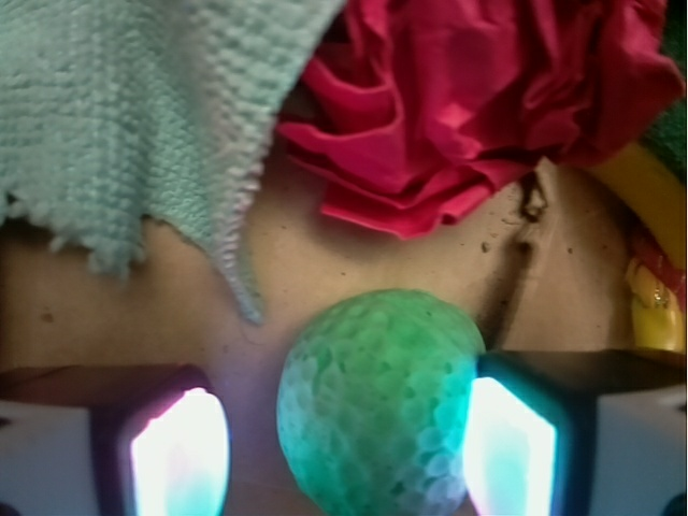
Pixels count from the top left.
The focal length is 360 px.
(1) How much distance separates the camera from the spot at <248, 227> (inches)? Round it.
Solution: Approximately 3 in
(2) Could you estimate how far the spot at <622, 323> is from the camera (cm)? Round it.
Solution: Approximately 10 cm
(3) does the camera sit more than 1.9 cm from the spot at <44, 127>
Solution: Yes
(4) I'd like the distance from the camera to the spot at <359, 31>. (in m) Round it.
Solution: Approximately 0.04 m
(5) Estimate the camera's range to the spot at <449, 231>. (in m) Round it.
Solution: Approximately 0.08 m
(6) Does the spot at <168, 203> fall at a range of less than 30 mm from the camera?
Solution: No
